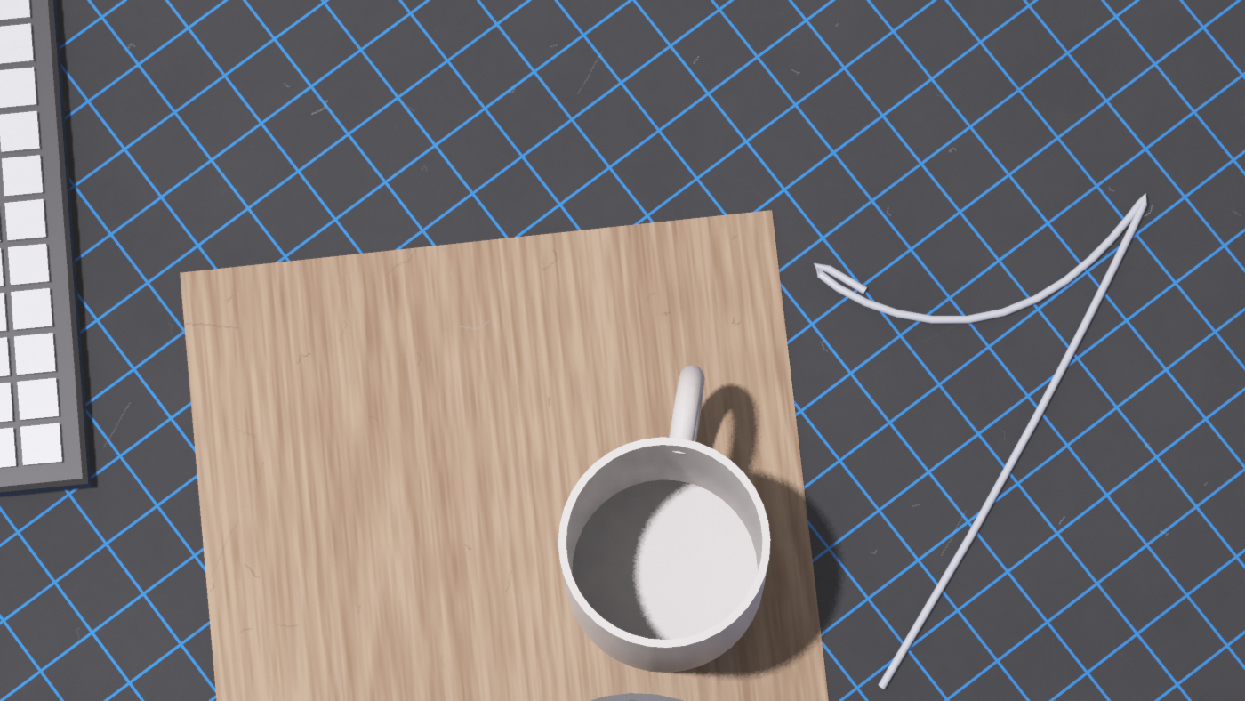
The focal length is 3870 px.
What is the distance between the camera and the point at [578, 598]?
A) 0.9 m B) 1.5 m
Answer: B
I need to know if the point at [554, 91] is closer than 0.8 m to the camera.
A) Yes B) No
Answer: B
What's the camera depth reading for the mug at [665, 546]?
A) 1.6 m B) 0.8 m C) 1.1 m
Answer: A
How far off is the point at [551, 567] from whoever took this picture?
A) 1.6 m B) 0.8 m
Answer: A
